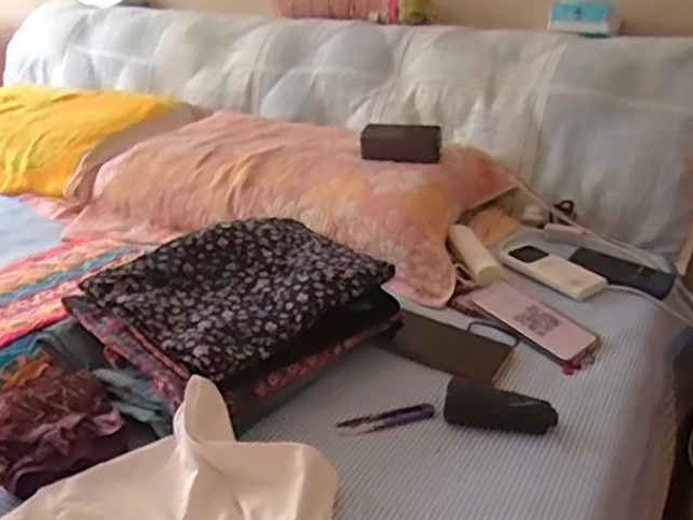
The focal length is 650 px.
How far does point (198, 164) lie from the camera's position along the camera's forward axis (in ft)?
3.55

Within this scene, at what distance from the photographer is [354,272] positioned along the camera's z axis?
741 mm

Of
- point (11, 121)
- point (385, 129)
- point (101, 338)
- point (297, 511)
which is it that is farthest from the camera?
point (11, 121)

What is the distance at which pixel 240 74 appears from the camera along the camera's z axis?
4.710ft

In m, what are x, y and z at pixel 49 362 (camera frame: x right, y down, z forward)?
(-0.300, 0.104, 0.672)

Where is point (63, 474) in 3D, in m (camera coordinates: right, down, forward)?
(-0.237, 0.180, 0.559)

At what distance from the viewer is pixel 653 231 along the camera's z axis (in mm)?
1069

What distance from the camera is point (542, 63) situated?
113.4 centimetres

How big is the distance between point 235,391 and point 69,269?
0.35 meters

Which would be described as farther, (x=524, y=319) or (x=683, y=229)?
(x=683, y=229)

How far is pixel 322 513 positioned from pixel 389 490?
3.27 inches

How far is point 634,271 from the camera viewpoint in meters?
0.95

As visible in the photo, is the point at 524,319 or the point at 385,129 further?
the point at 385,129

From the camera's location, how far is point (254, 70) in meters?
1.42

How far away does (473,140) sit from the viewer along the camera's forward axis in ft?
3.95

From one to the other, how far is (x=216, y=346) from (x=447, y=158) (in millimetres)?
627

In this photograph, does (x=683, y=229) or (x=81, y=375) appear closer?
(x=81, y=375)

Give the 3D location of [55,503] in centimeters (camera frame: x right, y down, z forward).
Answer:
(-23.6, 19.7, 54.1)

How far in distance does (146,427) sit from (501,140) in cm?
81.6

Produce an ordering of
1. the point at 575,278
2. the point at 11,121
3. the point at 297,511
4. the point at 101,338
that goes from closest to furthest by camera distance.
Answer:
the point at 297,511
the point at 101,338
the point at 575,278
the point at 11,121

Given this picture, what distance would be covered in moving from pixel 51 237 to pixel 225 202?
28.1 centimetres

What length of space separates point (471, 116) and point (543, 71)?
0.496ft

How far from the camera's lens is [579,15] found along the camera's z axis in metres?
1.18
